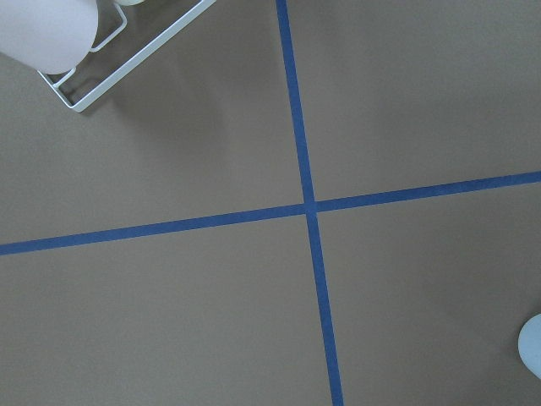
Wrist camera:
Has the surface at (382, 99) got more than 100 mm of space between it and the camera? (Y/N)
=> Y
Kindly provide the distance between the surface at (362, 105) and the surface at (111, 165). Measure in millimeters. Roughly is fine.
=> Roughly 242 mm
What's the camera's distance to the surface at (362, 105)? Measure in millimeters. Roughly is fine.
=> Roughly 366 mm
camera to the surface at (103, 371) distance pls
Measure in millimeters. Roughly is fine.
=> Roughly 360 mm
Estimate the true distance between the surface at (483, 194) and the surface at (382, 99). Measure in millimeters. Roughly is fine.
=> Roughly 126 mm
